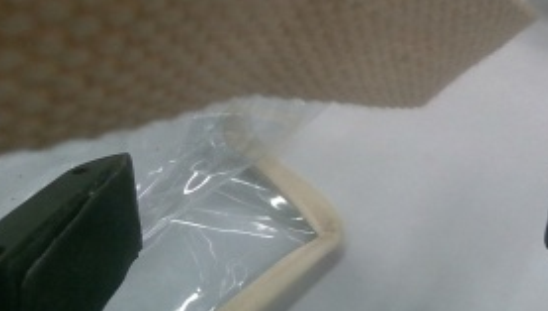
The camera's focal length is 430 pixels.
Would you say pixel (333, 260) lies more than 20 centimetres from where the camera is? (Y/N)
N
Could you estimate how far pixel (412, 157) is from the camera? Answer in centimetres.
20.6
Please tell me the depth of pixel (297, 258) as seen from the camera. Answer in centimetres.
14.9
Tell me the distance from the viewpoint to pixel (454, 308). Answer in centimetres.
15.4
